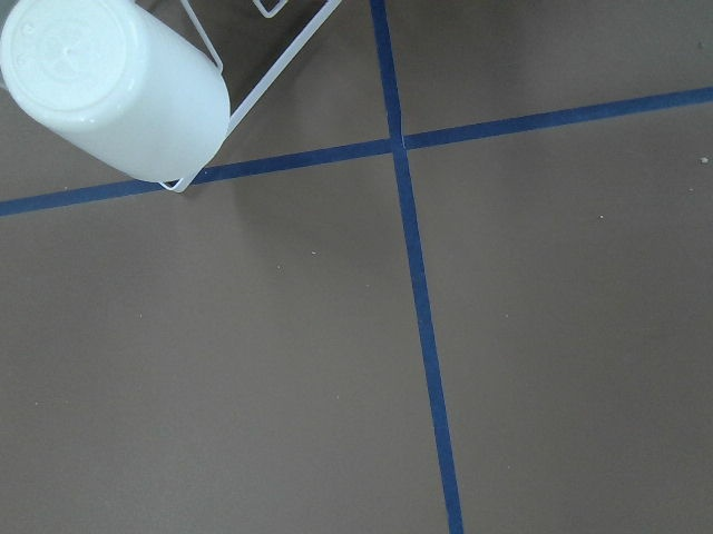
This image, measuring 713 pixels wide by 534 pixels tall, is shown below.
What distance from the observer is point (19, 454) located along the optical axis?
36.4 cm

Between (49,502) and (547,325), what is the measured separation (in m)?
0.368

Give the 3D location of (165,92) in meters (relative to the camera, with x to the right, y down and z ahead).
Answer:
(-0.078, -0.073, 0.212)

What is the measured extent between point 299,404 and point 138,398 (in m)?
0.112

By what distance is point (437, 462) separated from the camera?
0.352 metres

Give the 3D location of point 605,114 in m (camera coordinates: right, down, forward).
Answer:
(0.164, -0.103, 0.341)

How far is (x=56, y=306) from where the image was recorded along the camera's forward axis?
36.0 cm

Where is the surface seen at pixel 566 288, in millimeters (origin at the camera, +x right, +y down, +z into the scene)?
(140, 12, 346)

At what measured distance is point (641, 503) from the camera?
13.67 inches

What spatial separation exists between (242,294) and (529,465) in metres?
0.227

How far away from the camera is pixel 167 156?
0.243 m

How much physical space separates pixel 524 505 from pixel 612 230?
19.4 centimetres

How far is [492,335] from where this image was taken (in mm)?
349

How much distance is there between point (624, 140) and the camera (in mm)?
341

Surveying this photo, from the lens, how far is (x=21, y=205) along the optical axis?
1.180 feet

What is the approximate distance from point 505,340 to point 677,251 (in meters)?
0.128

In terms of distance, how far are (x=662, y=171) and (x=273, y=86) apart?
0.265m

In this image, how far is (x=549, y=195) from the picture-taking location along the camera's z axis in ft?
1.130
